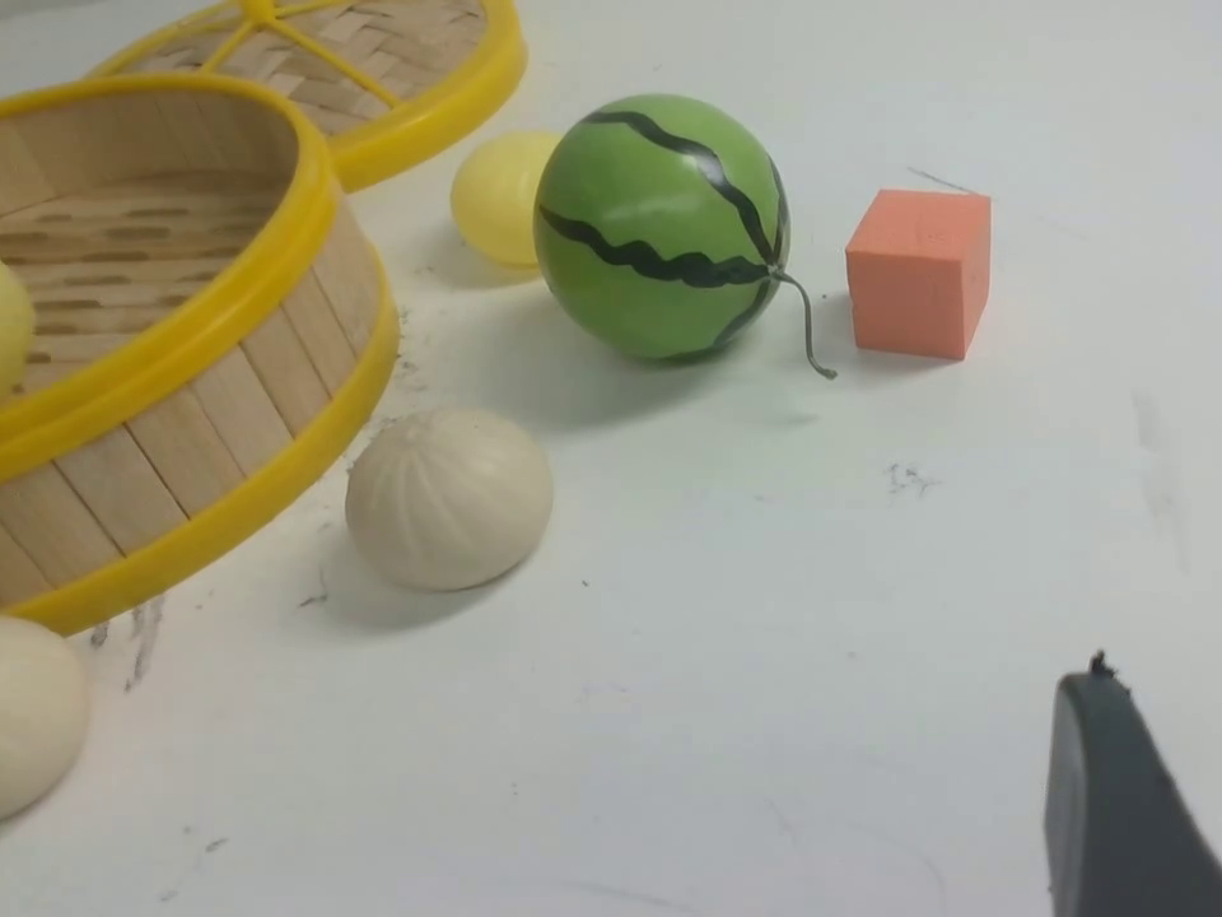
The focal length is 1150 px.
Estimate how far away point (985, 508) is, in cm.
30.6
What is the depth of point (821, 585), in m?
0.296
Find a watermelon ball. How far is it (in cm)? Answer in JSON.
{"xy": [661, 205], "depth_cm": 31.7}
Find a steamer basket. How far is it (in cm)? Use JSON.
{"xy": [147, 189], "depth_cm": 44.1}
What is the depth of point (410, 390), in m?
0.379
